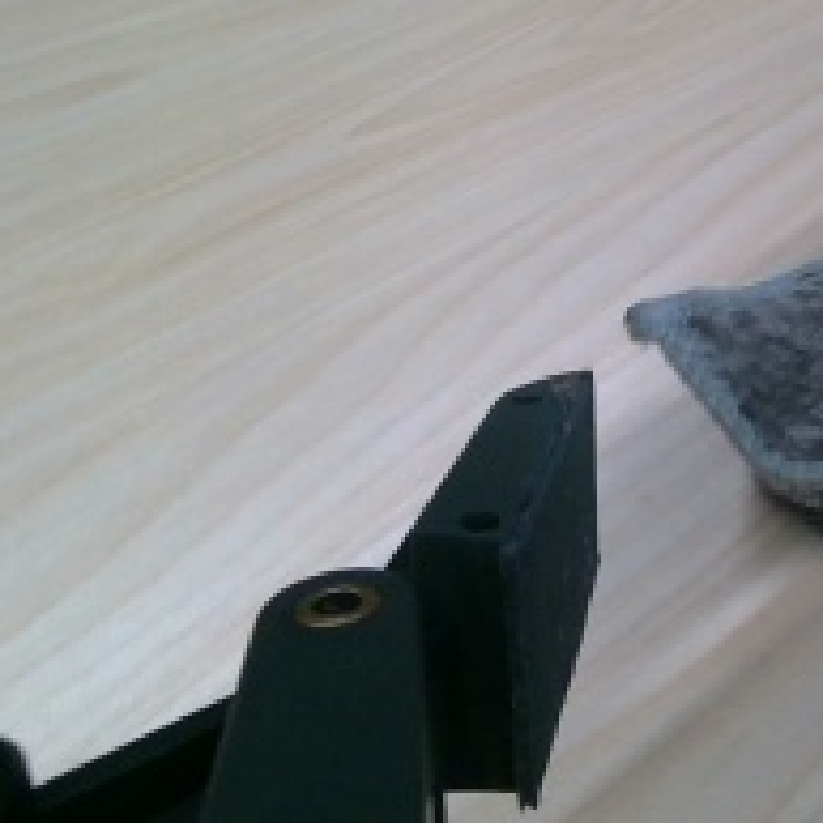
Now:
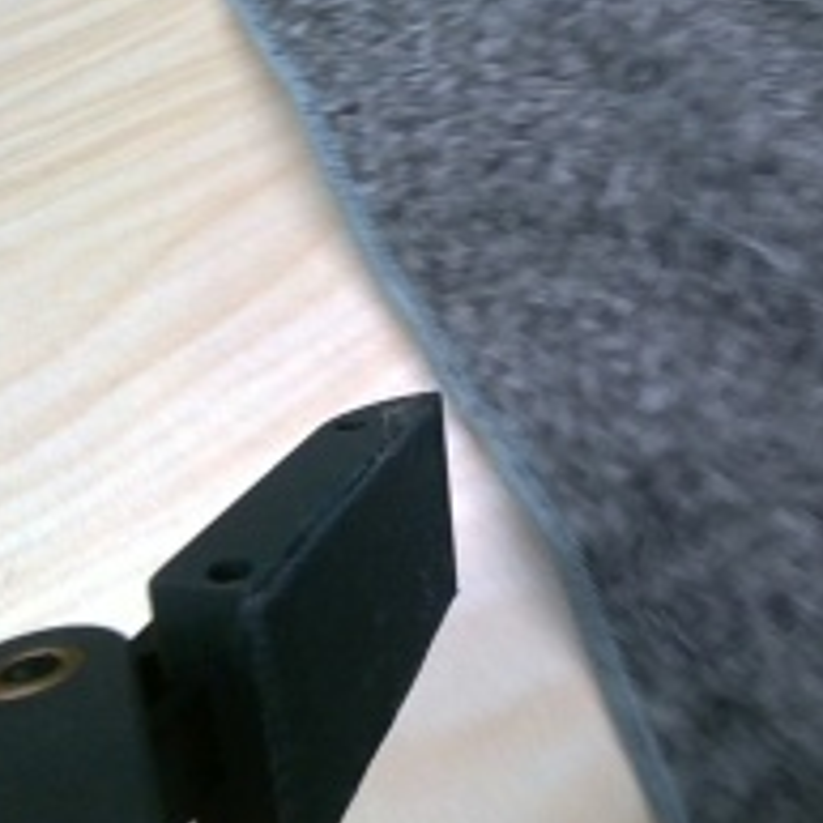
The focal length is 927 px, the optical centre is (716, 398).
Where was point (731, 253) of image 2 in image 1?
hidden
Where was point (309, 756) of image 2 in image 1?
on the gripper
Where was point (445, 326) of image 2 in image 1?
hidden
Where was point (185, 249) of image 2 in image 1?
out of view
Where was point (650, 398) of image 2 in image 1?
hidden
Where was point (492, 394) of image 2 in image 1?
hidden
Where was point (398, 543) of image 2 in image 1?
on the gripper
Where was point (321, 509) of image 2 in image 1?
on the gripper
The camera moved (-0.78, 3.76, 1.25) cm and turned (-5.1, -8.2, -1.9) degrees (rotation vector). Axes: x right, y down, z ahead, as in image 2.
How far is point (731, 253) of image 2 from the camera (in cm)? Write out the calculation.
In image 1: hidden, so can't triangulate
Depth by eye ≈ 19.0 cm
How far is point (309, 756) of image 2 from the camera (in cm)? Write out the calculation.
In image 1: it moves with the camera, so can't triangulate
Depth by eye ≈ 6.9 cm
